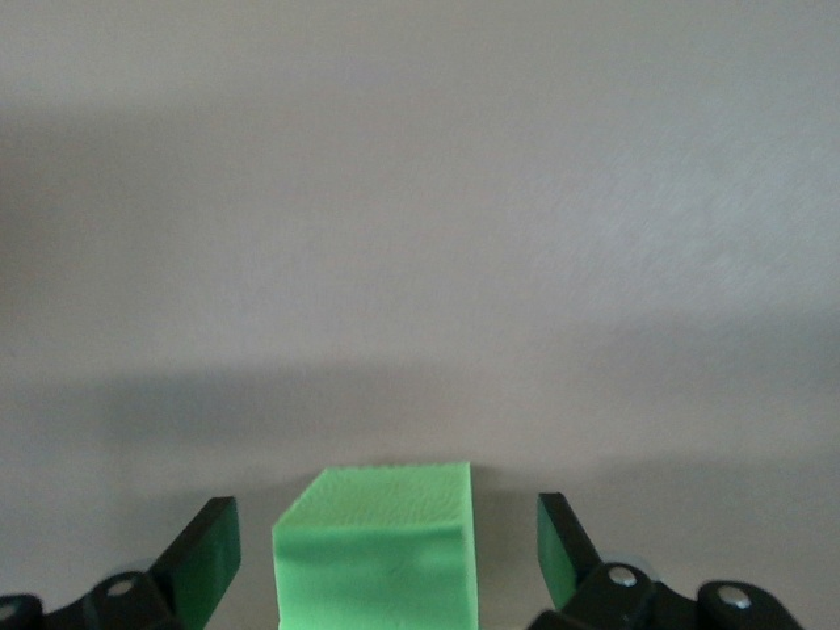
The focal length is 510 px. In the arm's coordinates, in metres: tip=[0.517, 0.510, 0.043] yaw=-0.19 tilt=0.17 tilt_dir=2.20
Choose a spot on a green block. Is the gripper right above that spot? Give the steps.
Green block: pixel (373, 544)
Spot straight below the gripper: (389, 501)
Error right in the picture ~ 0.000 m
Error up in the picture ~ -0.003 m
Picture right, in the arm's axes = (cos(yaw), sin(yaw)) = (cos(-0.19), sin(-0.19)) = (0.982, -0.189)
Picture up, in the arm's axes = (-sin(yaw), cos(yaw)) = (0.189, 0.982)
Move = error right * picture right + error up * picture up = 0.000 * (0.982, -0.189) + (-0.003) * (0.189, 0.982) = (-0.001, -0.003) m
Target = tip + move = (0.517, 0.510) + (-0.001, -0.003) = (0.516, 0.507) m
Length of the move = sqrt((-0.001)**2 + (-0.003)**2) = 0.003 m
Lined up (within 0.02 m)? 0.003 < 0.02, so yes
